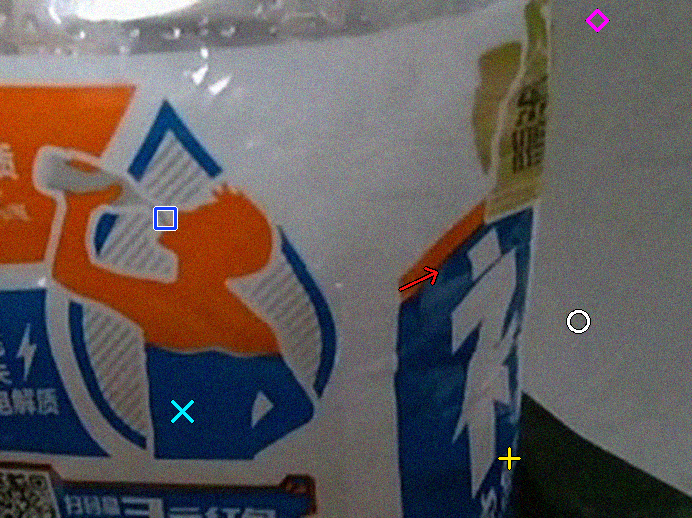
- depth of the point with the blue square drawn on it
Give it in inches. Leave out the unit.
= 2.8
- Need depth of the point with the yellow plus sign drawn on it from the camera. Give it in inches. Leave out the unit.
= 3.6
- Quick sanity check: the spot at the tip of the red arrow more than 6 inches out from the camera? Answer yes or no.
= No
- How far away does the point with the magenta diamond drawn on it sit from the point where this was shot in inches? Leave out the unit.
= 5.6
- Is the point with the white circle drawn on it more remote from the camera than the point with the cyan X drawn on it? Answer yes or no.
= Yes
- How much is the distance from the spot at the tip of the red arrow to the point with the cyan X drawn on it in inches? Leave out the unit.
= 0.9
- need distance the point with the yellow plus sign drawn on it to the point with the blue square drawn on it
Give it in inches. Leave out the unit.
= 1.6
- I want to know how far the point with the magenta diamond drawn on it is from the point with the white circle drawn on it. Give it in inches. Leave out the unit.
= 2.0
